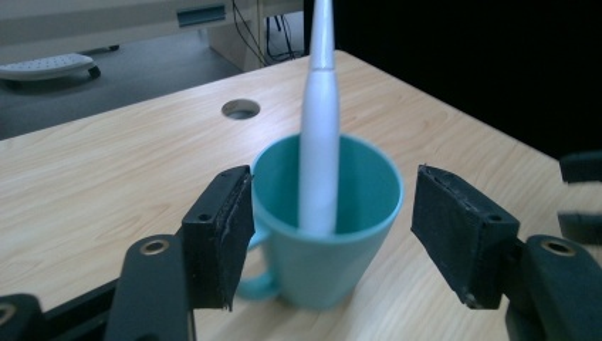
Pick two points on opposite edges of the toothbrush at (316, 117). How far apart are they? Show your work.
Real span ≈ 2.0 cm
Endpoints: (303, 117), (338, 117)
Span in the image = 338 − 303 = 35 px
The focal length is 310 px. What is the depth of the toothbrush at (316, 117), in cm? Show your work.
Distance = focal length × real span ÷ span in the image = 310 × 2.0 ÷ 35 = 17.7 cm
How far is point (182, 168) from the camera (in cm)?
31.2
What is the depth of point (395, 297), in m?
0.226
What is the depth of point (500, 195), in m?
0.309
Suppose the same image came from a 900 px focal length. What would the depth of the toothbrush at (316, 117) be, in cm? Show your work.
Distance = focal length × real span ÷ span in the image = 900 × 2.0 ÷ 35 = 51.4 cm
